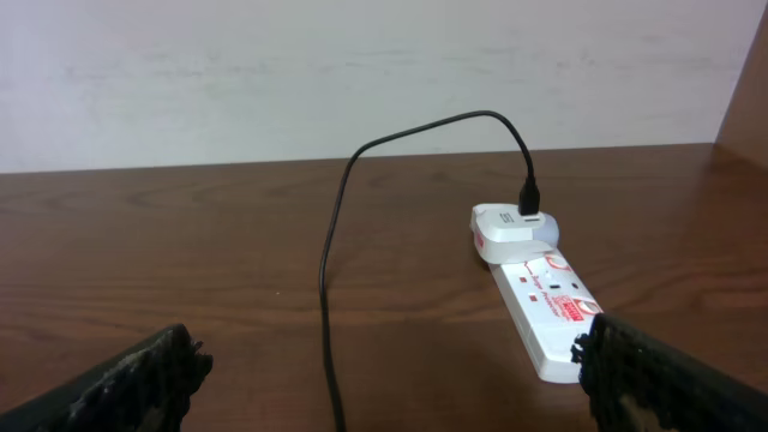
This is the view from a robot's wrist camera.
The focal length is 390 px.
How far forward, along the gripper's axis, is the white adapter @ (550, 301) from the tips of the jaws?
I'd say 17.5 cm.
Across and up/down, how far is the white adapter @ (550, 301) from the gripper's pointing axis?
Go 13.1 cm right and 11.6 cm down.
